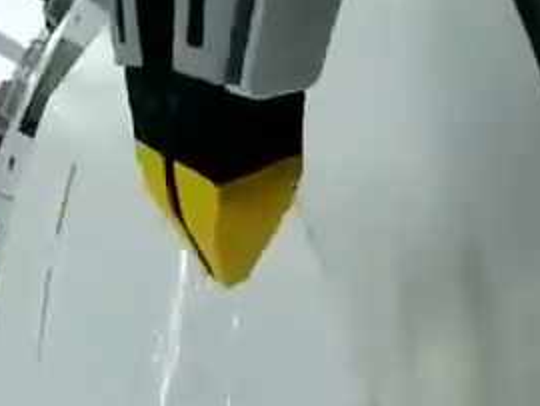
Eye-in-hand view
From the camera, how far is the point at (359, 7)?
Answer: 250mm
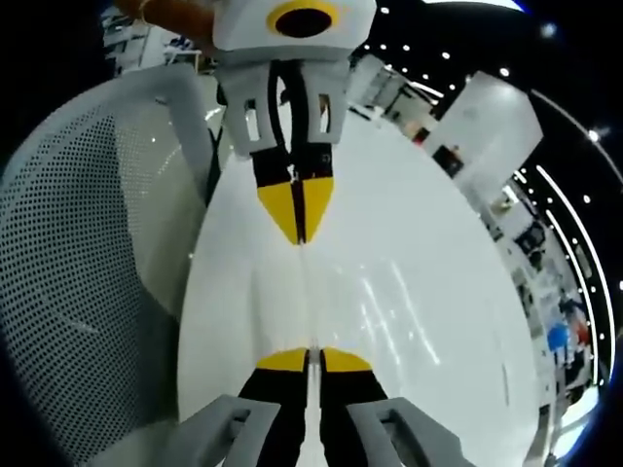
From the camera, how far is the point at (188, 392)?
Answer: 98mm
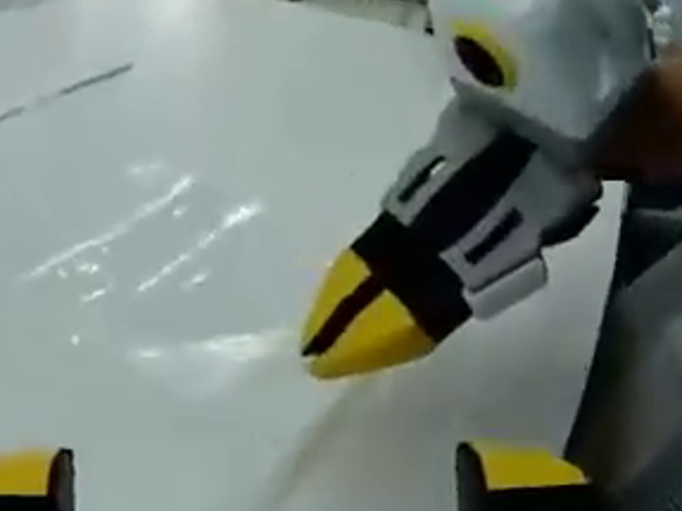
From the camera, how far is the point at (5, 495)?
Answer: 73mm
